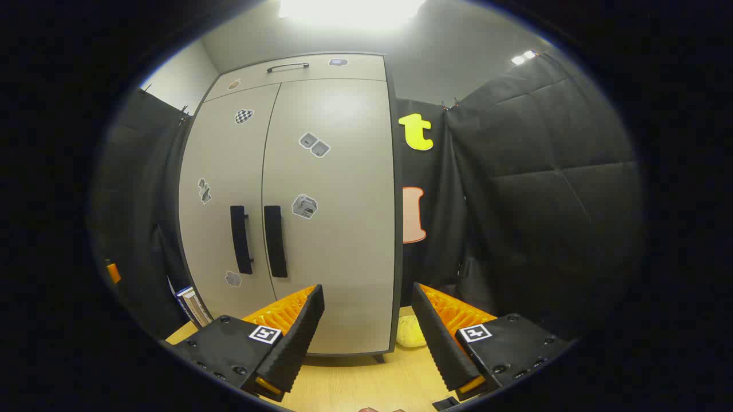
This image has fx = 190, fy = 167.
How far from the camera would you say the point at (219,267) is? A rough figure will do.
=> 0.29m.
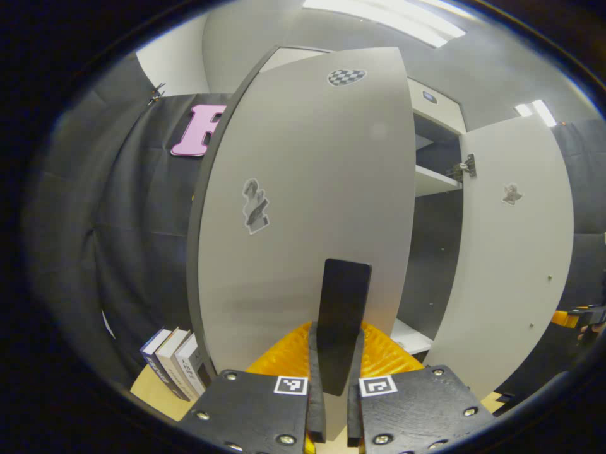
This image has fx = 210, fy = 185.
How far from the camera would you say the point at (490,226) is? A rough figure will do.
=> 0.25m.
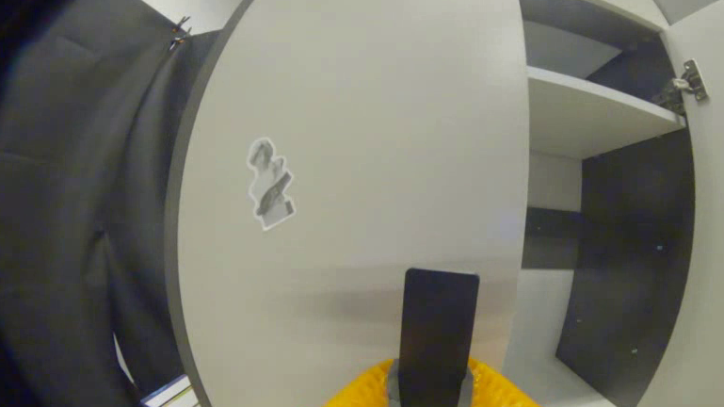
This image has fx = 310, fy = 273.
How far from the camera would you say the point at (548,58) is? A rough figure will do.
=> 0.38m.
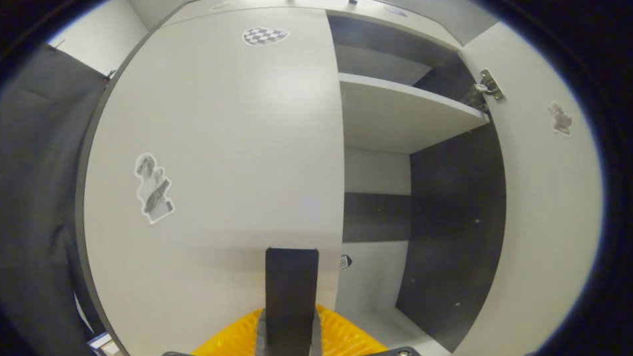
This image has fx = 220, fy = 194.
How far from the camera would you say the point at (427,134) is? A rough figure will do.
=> 0.35m.
